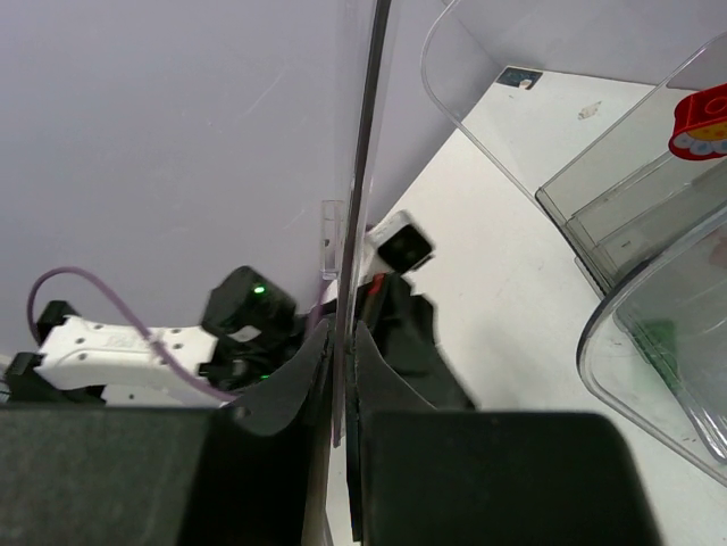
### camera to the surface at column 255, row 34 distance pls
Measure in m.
Looks like 0.726 m.

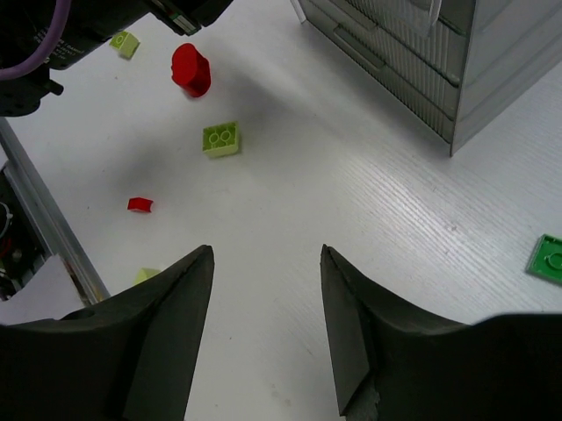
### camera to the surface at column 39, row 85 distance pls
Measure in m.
Looks like 0.277 m.

